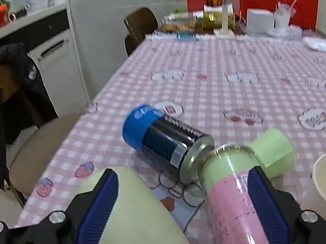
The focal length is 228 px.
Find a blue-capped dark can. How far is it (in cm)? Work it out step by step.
Location: (165, 139)
Endpoints: (157, 160), (177, 119)
Apparent span = √((177 - 157)² + (160 - 119)²) = 46 px
Actual span ≈ 5.5 cm
Distance from the camera = focal length × actual span / apparent span = 228 × 5.5 / 46 = 27.3 cm
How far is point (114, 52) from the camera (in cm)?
142.7
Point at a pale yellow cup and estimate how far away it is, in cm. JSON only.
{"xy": [140, 231], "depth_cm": 15.5}
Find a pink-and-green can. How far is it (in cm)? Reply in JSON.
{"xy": [239, 216], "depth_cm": 17.0}
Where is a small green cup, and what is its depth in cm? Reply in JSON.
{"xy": [276, 150], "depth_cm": 24.5}
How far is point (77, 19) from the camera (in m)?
1.311
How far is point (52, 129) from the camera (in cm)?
87.2
